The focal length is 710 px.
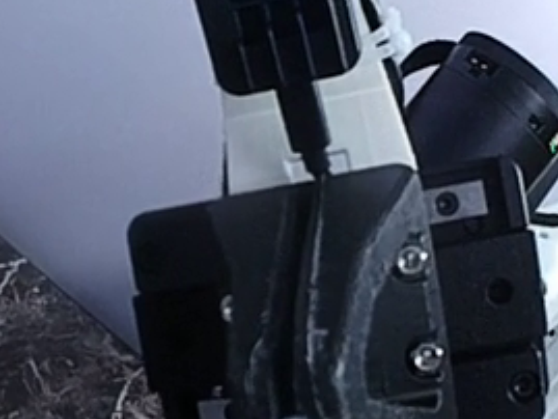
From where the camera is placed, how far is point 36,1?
788 millimetres

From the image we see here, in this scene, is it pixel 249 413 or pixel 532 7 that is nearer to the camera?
pixel 249 413

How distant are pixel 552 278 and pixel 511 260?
0.18 meters

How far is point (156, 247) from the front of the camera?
0.17 meters

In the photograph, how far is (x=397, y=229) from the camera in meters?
0.14

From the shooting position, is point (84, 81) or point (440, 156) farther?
point (84, 81)

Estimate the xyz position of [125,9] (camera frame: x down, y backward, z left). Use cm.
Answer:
(-22.6, -76.8, 17.1)

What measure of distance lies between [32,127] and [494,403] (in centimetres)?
74.3

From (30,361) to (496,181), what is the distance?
51.5 cm

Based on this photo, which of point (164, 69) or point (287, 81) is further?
point (164, 69)

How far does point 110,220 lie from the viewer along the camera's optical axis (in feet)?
2.61

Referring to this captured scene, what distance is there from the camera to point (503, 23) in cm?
69.2

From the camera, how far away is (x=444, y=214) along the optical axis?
17.5 centimetres

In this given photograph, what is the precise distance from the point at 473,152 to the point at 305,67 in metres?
0.10

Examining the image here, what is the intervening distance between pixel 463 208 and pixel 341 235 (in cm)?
5.8

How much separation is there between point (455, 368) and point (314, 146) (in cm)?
6.4

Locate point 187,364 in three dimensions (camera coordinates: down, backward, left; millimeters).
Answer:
(40, -179, 23)

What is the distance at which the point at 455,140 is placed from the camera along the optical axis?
0.24m

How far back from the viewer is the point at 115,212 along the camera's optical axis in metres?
0.79

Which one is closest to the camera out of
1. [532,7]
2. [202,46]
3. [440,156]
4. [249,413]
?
[249,413]

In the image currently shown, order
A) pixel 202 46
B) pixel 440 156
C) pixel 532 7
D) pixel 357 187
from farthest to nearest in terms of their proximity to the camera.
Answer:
pixel 202 46 → pixel 532 7 → pixel 440 156 → pixel 357 187

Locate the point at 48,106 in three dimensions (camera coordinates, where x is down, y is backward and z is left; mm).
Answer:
(-120, -798, 269)

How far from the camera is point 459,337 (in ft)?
0.54
